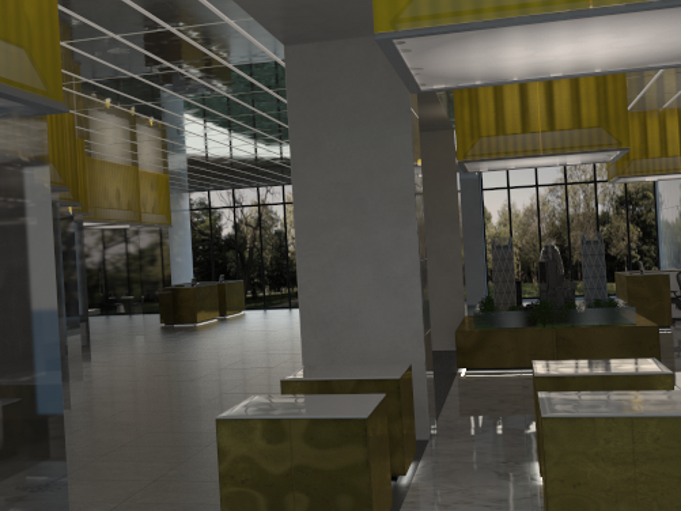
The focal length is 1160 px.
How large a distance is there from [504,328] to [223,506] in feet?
48.6

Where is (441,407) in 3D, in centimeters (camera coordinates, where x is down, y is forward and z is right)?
(239, 1904, 150)

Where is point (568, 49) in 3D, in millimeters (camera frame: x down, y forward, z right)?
(-1770, 10657, 1904)

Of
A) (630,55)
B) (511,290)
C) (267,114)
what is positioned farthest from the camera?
(267,114)

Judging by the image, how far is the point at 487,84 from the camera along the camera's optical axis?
1237 centimetres

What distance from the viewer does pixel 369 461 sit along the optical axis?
9.81 meters

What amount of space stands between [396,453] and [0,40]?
645 cm

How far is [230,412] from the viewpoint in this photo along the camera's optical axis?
33.6ft

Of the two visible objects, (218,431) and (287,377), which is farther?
(287,377)

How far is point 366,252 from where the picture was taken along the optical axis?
1590 centimetres

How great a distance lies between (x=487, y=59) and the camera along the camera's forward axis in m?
10.8

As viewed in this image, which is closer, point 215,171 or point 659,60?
point 659,60

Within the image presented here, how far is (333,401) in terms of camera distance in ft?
35.5

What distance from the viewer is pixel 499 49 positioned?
10322mm

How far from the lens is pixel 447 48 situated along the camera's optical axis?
10.0 m

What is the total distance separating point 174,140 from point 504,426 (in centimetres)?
1769

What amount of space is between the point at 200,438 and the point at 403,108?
5314 mm

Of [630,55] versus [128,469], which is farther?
[128,469]

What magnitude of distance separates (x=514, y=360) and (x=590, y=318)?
1.65 meters

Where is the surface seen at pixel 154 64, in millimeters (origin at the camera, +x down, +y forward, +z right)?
(-3266, 19640, -3140)

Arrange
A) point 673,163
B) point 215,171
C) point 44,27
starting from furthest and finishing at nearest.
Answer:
1. point 215,171
2. point 673,163
3. point 44,27

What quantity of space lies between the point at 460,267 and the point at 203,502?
18.1 metres

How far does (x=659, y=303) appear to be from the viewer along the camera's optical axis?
110ft
